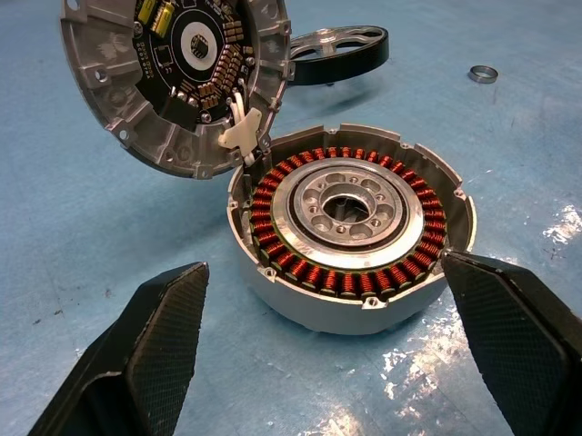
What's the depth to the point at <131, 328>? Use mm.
68 millimeters
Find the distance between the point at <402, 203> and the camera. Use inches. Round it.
6 inches
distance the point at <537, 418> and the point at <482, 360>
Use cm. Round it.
2 centimeters
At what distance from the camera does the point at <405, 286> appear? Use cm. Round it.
12 centimeters
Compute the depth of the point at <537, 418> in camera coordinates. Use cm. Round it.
7 centimeters
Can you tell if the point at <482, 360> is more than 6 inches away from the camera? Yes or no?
No
